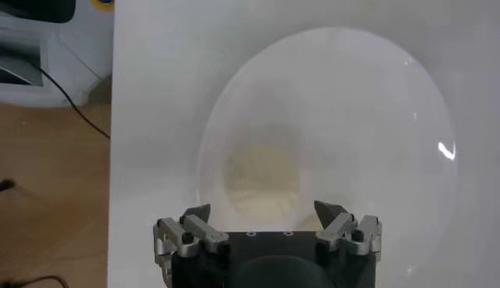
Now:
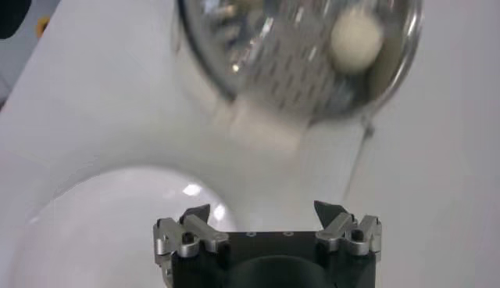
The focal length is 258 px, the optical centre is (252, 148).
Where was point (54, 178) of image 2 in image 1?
[201, 88]
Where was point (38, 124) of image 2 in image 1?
[159, 20]
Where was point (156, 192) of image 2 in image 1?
[328, 70]
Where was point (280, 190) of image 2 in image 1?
[477, 35]
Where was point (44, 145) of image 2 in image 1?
[176, 48]
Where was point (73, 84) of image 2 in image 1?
out of view
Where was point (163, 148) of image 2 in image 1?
[313, 13]
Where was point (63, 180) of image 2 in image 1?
[211, 87]
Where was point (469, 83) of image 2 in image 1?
out of view
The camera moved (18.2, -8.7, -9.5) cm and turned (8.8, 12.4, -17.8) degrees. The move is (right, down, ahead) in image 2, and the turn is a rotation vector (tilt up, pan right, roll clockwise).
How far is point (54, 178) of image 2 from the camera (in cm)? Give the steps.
Match in image 1: (201, 88)
Lens distortion: small
Corrected for the turn = (201, 88) rotated by (-8.8, -12.4, 17.8) degrees = (159, 104)
Parallax in x = 159 - 54 = 105 px
Pixels from centre = 159 - 252 = -93 px
Depth = (focal length × move right - pixels from centre × move ahead) / parallax = (258 × 18.2 - (-93) × (-9.5)) / 105 = (4695.6 - 883.5) / 105 = 3812.1 / 105 = 36.3 cm
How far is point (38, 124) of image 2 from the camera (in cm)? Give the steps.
Match in image 1: (159, 20)
Lens distortion: small
Corrected for the turn = (159, 20) rotated by (-8.8, -12.4, 17.8) degrees = (140, 27)
Parallax in x = 140 - 38 = 102 px
Pixels from centre = 140 - 252 = -112 px
Depth = (focal length × move right - pixels from centre × move ahead) / parallax = (258 × 18.2 - (-112) × (-9.5)) / 102 = (4695.6 - 1064) / 102 = 3631.6 / 102 = 35.6 cm
